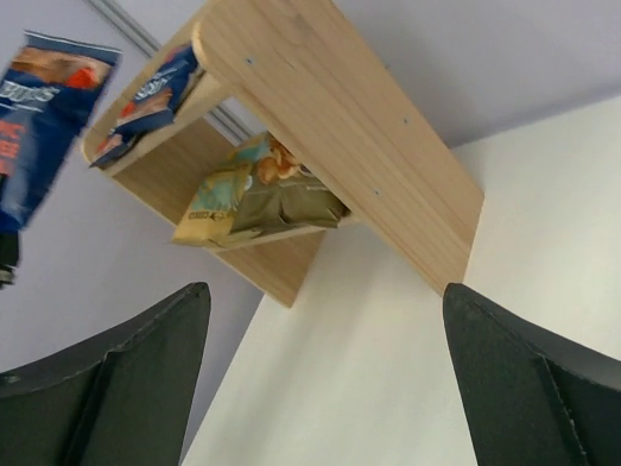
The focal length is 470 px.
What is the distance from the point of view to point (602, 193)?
1.914 feet

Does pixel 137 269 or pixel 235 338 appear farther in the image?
pixel 235 338

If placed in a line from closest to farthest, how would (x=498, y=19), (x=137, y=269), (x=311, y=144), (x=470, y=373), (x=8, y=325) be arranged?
(x=470, y=373) < (x=311, y=144) < (x=498, y=19) < (x=8, y=325) < (x=137, y=269)

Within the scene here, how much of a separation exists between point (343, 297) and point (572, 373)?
30.23 inches

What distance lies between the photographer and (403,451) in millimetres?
567

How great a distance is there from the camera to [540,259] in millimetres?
589

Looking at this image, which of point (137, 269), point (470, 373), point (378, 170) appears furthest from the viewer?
point (137, 269)

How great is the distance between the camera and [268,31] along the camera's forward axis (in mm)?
488

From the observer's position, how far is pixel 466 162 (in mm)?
822

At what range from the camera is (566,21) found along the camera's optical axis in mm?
622

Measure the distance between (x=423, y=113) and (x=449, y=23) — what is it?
18.9 centimetres

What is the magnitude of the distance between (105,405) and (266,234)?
0.607m

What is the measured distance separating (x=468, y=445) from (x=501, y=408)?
0.480 meters

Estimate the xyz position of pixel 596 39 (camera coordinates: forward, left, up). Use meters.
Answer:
(0.625, -0.399, 0.269)

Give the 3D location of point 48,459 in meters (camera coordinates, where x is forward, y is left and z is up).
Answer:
(0.067, 0.037, -0.032)

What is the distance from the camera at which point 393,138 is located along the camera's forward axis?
599mm

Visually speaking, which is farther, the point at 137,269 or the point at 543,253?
the point at 137,269

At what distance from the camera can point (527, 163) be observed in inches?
27.98

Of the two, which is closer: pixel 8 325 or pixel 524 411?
pixel 524 411

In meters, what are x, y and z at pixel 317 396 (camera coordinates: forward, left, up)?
(0.732, -0.012, -0.257)

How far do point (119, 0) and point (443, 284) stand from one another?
0.829 meters

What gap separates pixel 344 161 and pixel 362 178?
33 millimetres

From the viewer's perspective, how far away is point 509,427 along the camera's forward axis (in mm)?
94
